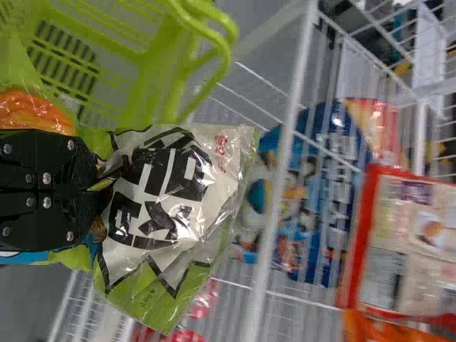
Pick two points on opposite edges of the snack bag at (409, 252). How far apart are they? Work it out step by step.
Physical size ≈ 15.2 cm
Opposite edges: (395, 317), (427, 177)
Size in the image = √((427 − 395)² + (317 − 177)²) = 144 px
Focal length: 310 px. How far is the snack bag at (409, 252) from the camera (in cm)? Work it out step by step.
Distance from the camera = focal length × physical size ÷ size in the image = 310 × 15.2 ÷ 144 = 32.7 cm
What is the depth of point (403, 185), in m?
0.34
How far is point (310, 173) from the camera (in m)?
0.44
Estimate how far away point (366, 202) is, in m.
0.35
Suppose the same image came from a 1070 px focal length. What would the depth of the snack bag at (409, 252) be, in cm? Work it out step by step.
Distance from the camera = focal length × physical size ÷ size in the image = 1070 × 15.2 ÷ 144 = 112.9 cm
